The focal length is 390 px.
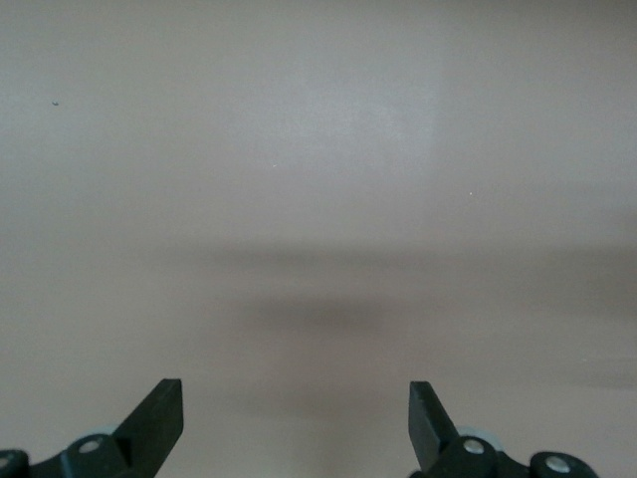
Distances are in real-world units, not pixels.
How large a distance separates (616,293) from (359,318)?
37.2 centimetres

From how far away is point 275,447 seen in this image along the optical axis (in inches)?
23.91

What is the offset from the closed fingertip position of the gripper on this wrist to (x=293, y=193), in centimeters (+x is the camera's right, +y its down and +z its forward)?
(-2.9, -13.1, 37.4)

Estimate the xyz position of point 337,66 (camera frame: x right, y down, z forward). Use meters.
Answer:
(0.022, -0.234, 0.508)

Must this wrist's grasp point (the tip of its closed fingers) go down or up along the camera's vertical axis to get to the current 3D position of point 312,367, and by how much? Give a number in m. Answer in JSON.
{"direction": "down", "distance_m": 0.126}

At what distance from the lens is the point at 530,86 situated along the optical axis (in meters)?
0.505

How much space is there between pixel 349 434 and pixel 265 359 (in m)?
0.179

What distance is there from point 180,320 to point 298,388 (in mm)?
206

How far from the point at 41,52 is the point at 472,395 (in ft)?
2.566

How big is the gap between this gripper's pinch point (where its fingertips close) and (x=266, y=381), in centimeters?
45.6

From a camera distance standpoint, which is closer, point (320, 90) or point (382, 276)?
point (320, 90)

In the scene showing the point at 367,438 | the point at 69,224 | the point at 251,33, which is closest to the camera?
the point at 251,33

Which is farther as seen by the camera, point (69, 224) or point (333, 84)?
point (69, 224)

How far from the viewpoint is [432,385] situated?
58.1 centimetres

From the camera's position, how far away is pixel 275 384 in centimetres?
58.9

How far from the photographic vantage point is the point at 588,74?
501 mm

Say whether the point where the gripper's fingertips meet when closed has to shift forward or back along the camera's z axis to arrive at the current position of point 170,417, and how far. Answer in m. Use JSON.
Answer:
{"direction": "back", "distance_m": 0.024}

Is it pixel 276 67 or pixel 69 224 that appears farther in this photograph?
pixel 69 224

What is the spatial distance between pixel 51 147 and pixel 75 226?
113mm

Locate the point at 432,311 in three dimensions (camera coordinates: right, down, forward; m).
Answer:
(0.162, 0.099, 0.563)

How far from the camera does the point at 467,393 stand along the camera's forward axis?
1.914 ft

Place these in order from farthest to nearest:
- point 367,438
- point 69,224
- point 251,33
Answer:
point 367,438 → point 69,224 → point 251,33

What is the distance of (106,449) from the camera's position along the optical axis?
0.105m

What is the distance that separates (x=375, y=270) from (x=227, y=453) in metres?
0.379

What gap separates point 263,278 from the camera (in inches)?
22.09

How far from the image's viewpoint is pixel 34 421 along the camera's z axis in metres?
0.610

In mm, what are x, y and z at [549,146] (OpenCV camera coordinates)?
(309, -131, 518)
